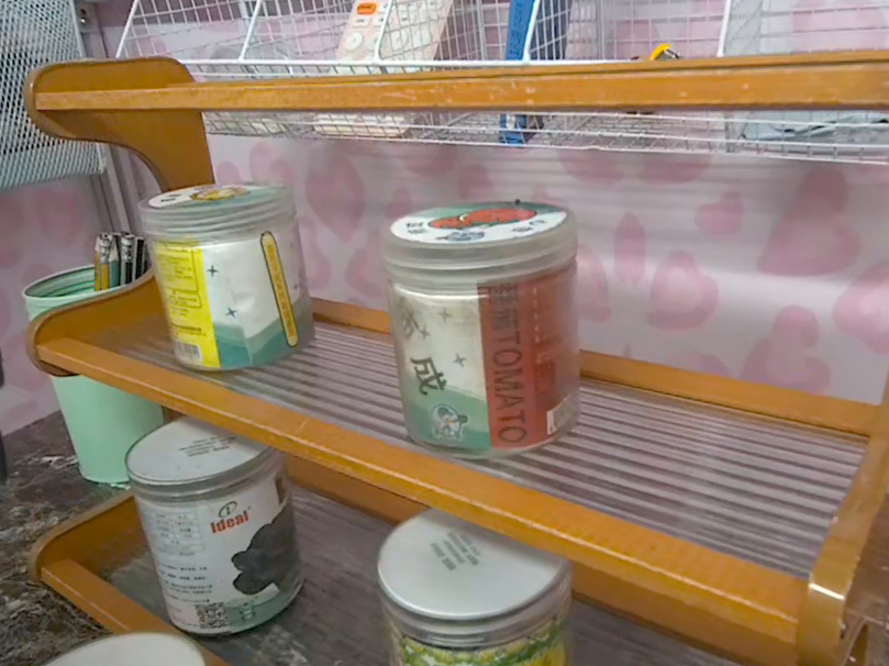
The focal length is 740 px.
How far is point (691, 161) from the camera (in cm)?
57.2
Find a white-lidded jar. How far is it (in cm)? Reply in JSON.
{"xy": [208, 483], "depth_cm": 40.4}
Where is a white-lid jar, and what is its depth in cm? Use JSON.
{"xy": [471, 592], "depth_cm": 30.2}
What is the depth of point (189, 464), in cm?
41.3
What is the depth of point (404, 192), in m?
0.699
